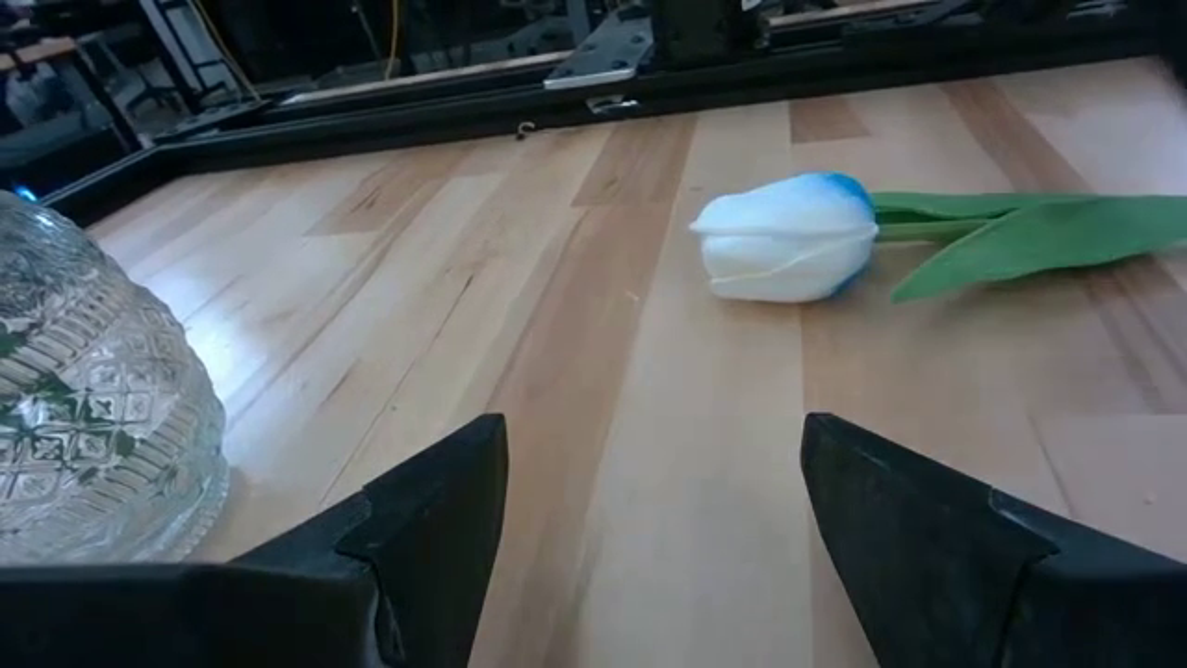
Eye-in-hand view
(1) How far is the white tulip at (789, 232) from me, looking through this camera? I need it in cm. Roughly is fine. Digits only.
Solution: 15
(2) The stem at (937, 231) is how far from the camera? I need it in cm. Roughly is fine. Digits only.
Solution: 17
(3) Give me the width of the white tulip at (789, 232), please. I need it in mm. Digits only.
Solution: 31
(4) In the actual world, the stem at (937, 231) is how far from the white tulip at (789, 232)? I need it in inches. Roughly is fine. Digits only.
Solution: 2
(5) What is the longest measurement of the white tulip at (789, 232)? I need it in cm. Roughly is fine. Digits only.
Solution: 4
